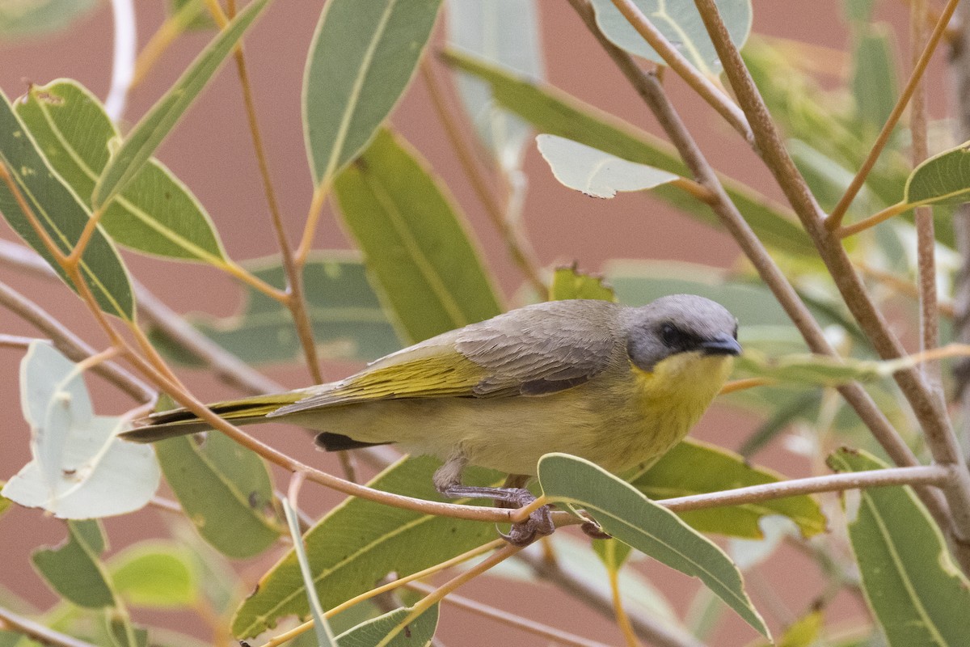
Input: Let me know whether the bird is farther from the camera than 50 centimetres. (Y/N)
Output: N
Input: Is the gap between the camera and the green leaf @ column 631, row 147 smaller than 90 centimetres? (Y/N)
Output: Y
Input: Pick the farther one: the point at column 674, row 331 or the point at column 930, row 191.
Output: the point at column 674, row 331
Input: The point at column 481, row 13 vs the point at column 969, row 227, which is nearer the lens?
Output: the point at column 969, row 227
Input: Say how far the green leaf @ column 631, row 147 is from the point at column 969, row 227. Round it.
Output: 9 centimetres
Input: How distant is the bird @ column 514, row 395 from the point at column 481, row 13? Round it.
Output: 15 centimetres
